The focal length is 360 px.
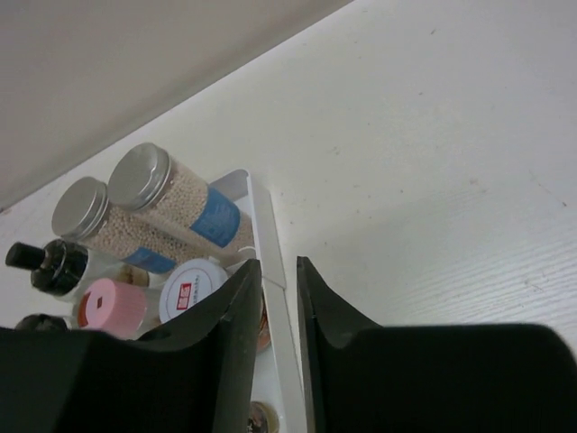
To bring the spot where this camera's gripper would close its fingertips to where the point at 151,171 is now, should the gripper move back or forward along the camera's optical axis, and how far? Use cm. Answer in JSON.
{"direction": "forward", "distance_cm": 12.0}

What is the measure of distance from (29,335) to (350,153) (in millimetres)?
368

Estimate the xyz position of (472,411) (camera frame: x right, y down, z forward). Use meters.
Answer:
(0.015, 0.016, 0.029)

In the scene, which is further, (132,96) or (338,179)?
(132,96)

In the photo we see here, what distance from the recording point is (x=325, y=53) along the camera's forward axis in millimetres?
474

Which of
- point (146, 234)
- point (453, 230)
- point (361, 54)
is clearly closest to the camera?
point (453, 230)

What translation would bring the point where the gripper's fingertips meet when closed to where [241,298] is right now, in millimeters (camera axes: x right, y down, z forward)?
(-9, 2, -51)

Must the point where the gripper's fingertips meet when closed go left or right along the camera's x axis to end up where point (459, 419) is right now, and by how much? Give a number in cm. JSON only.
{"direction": "right", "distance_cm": 1.9}

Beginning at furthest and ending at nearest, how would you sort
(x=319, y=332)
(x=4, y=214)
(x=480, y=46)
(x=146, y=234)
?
(x=4, y=214) → (x=480, y=46) → (x=146, y=234) → (x=319, y=332)

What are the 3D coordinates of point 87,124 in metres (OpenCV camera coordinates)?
(-0.369, -0.174, 0.642)

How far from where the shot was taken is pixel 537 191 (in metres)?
0.28

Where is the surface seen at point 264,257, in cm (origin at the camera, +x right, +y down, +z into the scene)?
(-2.4, 3.5, 32.9)

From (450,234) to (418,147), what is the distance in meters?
0.10

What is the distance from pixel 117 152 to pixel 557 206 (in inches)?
24.88

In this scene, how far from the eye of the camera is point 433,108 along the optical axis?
1.172 feet

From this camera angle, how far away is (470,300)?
0.27m

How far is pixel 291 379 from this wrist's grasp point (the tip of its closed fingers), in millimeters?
180

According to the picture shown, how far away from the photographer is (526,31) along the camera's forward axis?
347 millimetres

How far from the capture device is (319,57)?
1.563ft

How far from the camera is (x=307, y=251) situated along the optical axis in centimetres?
35.4

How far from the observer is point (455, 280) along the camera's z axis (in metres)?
0.28

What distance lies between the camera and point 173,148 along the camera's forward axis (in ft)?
1.79

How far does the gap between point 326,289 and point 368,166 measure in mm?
279

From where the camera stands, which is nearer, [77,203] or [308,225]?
[77,203]

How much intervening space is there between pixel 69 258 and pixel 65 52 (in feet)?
1.16

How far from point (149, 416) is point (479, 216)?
305 millimetres
